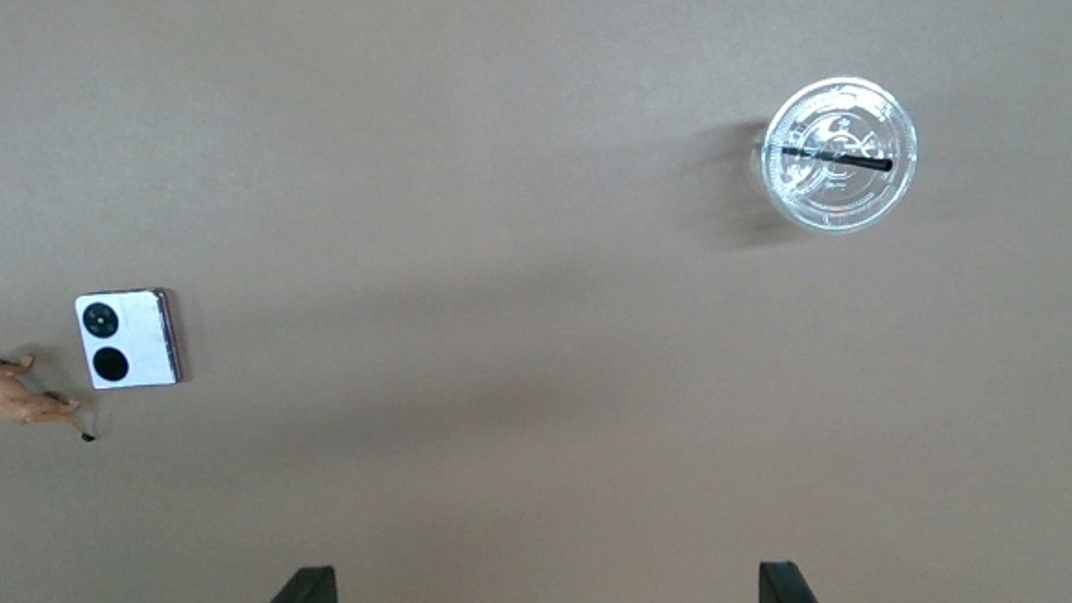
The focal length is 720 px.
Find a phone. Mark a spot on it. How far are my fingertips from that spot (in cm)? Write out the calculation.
Where the fingertips would meet: at (548, 576), depth ≈ 16.4 cm
Phone: at (130, 341), depth ≈ 62.0 cm
Ahead = object depth - fingertip depth = 62.0 - 16.4 = 45.6 cm
Right of the fingertips ≈ -39.7 cm
Down from the fingertips ≈ -3.7 cm
Distance = √(ahead² + right² + down²) = √(45.6² + (-39.7)² + (-3.7)²) = 60.6 cm
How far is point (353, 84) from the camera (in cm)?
58.9
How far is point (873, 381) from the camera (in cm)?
62.9
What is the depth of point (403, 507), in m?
0.67
